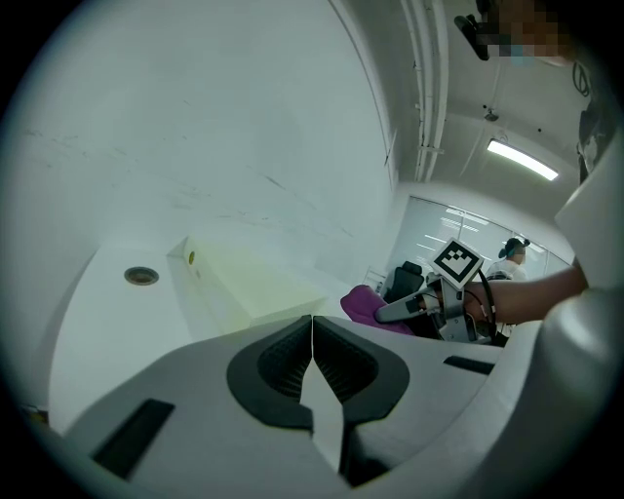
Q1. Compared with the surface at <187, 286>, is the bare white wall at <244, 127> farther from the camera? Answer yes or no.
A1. Yes.

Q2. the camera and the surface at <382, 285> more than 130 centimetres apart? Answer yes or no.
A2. Yes.

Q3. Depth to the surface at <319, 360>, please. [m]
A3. Around 0.095 metres.

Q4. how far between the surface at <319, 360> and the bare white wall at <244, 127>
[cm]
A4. Around 53.1 centimetres.

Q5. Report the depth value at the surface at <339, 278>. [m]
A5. Around 1.463 metres.

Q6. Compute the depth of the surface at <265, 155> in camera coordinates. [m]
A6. Around 0.421 metres.

